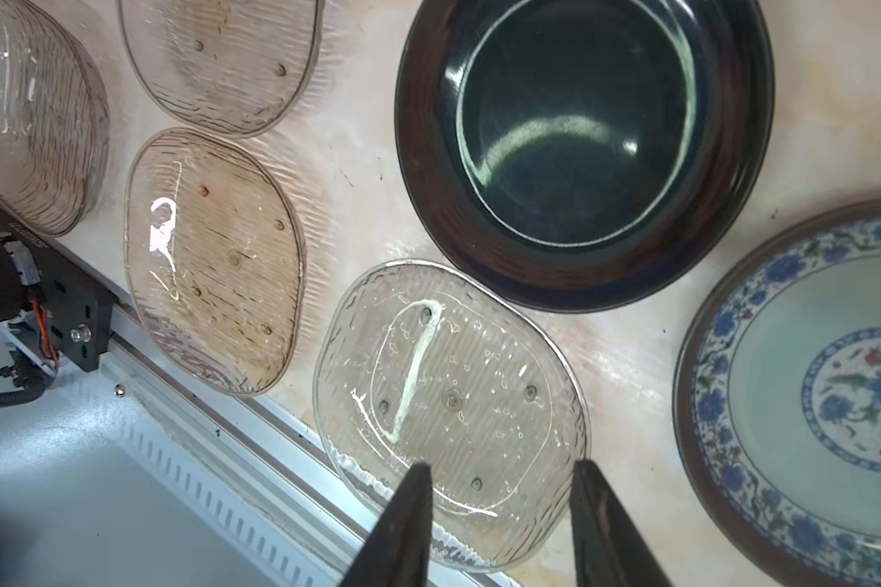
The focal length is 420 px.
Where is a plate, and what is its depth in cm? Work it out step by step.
Location: (583, 84)
Edges: (396, 101), (772, 101)
Span in the image = 772 - 396 = 376 px
True span: about 14.7 cm
Distance from the camera = focal length * true span / span in the image = 420 * 14.7 / 376 = 16.4 cm
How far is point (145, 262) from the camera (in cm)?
30.1
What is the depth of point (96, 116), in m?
0.295
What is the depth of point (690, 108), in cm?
16.1
